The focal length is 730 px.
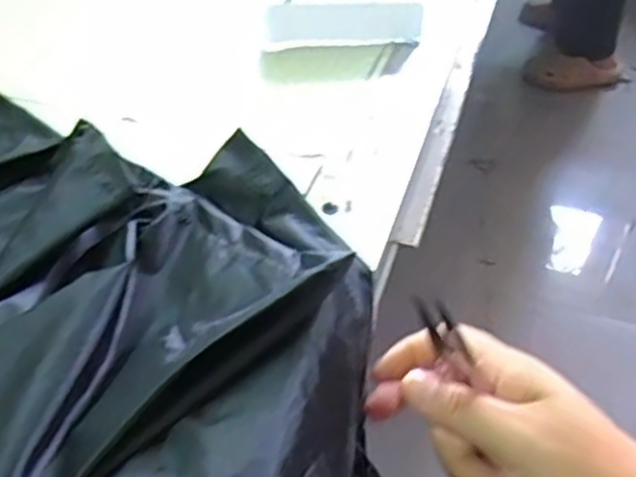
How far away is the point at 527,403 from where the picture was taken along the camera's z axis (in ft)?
0.980

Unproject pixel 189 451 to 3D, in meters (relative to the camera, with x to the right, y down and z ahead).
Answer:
(-0.048, 0.079, 0.270)

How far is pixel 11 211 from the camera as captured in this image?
0.373m

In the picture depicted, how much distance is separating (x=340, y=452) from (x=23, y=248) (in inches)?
6.72

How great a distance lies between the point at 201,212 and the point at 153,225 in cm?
2.7

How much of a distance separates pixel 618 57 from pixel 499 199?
0.723m

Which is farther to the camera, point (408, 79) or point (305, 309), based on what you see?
point (408, 79)

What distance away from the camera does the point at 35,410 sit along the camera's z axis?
0.913 ft

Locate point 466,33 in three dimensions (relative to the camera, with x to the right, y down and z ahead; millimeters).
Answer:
(113, -157, 553)

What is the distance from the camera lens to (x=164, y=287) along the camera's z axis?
0.339m

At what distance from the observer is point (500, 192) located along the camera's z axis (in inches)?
71.25

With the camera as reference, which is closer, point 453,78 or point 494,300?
point 453,78

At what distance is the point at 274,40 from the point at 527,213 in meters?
1.449

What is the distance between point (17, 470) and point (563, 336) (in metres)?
1.432

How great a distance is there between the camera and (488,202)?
177.3 centimetres

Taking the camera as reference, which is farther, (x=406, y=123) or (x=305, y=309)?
(x=406, y=123)

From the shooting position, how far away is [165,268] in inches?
13.65

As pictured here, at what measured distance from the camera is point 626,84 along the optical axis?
211.3 cm

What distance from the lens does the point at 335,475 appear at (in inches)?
12.01

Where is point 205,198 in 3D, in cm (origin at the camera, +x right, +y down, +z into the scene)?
(-5.9, -2.1, 37.5)

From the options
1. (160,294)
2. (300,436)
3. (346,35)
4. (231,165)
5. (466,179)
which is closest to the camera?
(300,436)

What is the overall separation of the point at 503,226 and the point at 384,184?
1.420 meters

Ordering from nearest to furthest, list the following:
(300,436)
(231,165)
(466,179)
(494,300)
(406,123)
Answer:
(300,436), (231,165), (406,123), (494,300), (466,179)
